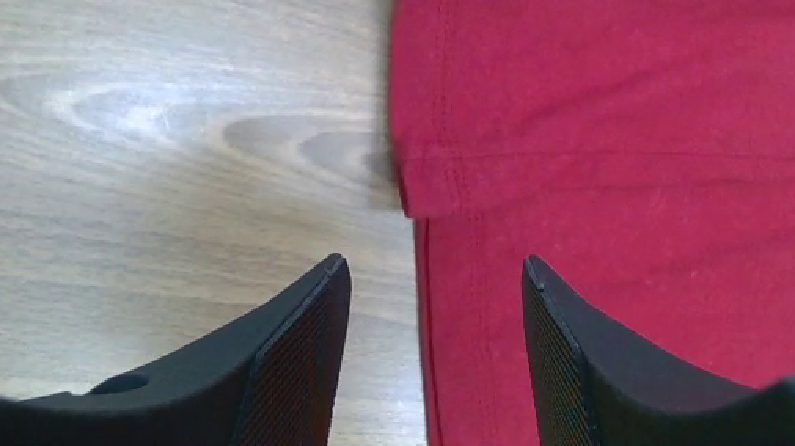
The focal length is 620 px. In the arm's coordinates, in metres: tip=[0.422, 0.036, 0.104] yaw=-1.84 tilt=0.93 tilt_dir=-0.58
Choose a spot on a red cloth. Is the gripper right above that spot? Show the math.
Red cloth: pixel (717, 140)
Where the gripper would land: (357, 241)
Offset right in the picture ≈ 0.161 m
Offset up in the picture ≈ 0.040 m
Picture right, in the arm's axes = (cos(yaw), sin(yaw)) = (cos(-1.84), sin(-1.84)) = (-0.266, -0.964)
Picture up, in the arm's axes = (-sin(yaw), cos(yaw)) = (0.964, -0.266)
Move = offset right · picture right + offset up · picture up = 0.161 · (-0.266, -0.964) + 0.040 · (0.964, -0.266) = (-0.004, -0.166) m
New position = tip + move = (0.422, 0.036) + (-0.004, -0.166) = (0.418, -0.130) m
Length of the move = √((-0.004)² + (-0.166)²) = 0.166 m
Lined up (within 0.02 m)? 0.166 ≥ 0.02, so no
